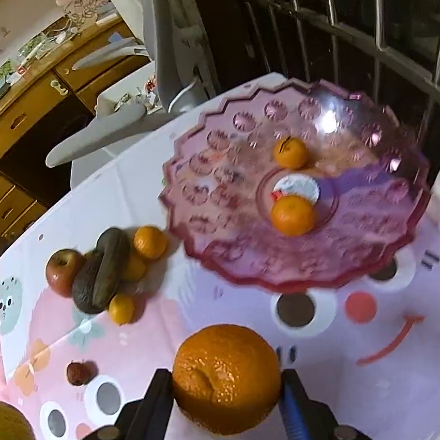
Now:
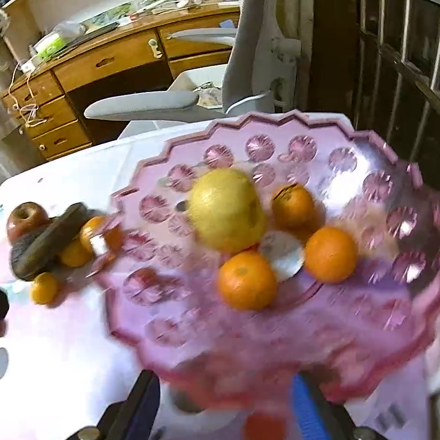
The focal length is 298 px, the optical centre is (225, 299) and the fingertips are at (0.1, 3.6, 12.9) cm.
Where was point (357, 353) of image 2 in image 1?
[389, 225]
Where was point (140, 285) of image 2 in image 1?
[224, 249]
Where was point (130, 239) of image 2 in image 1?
[193, 223]
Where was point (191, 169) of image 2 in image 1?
[204, 156]
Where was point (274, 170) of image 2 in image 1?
[262, 134]
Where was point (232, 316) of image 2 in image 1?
[293, 243]
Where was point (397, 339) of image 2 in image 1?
[407, 206]
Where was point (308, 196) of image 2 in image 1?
[299, 142]
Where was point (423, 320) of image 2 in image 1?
[418, 187]
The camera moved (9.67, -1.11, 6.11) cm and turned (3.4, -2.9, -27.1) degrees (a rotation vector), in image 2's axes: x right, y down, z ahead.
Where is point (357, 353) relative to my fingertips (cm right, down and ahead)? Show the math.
Same point in image 1: (389, 225)
Lens distortion: too large to triangulate
Depth by eye: about 16.6 cm
Right of the camera: about 8.0 cm
Down from the camera: about 3.3 cm
Offset = (right, down, depth) - fingertips = (8.0, 3.3, 16.6) - (0.1, 3.6, 12.9) = (7.9, -0.3, 3.7) cm
Between the fingers? no
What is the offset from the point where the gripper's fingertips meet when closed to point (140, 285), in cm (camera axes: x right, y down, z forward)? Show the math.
Same point in image 1: (224, 249)
Lens distortion: small
Without the rotation = (224, 249) rotated by (-3.4, 2.9, 27.1) degrees = (257, 275)
Parallax in x = 257 - 140 = 117 px
Pixels from centre = 257 - 225 = 32 px
Depth = (focal length * move right - pixels from centre * move ahead) / parallax = (298 * 9.67 - 32 * 6.11) / 117 = (2881.66 - 195.52) / 117 = 2686.14 / 117 = 23.0 cm
Right of the camera: about -6.7 cm
Down from the camera: about -1.1 cm
Offset = (right, down, depth) - fingertips = (-6.7, -1.1, 23.0) - (0.1, 3.6, 12.9) = (-6.8, -4.7, 10.1) cm
Between the fingers? no
